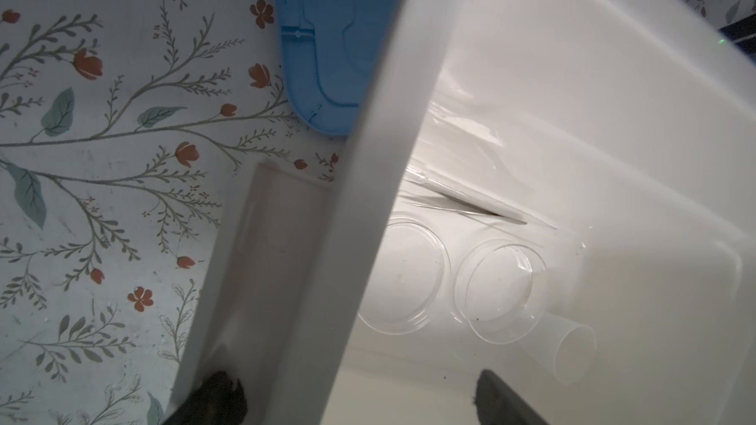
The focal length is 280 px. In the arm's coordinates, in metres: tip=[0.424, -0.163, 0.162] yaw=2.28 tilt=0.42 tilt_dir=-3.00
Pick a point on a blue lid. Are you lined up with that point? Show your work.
Blue lid: at (333, 9)
Spot straight below the gripper: (308, 270)
Gap right in the picture ≈ 0.023 m
Gap up in the picture ≈ 0.188 m
Picture right, in the arm's axes = (cos(yaw), sin(yaw)) = (cos(2.28), sin(2.28)) = (-0.651, 0.759)
Picture up, in the arm's axes = (-sin(yaw), cos(yaw)) = (-0.759, -0.651)
Move = gap right · picture right + gap up · picture up = 0.023 · (-0.651, 0.759) + 0.188 · (-0.759, -0.651) = (-0.158, -0.105) m
Target = tip + move = (0.424, -0.163) + (-0.158, -0.105) = (0.266, -0.268) m
Distance to move = √((-0.158)² + (-0.105)²) = 0.190 m
Lined up (within 0.02 m)? 0.190 ≥ 0.02, so no
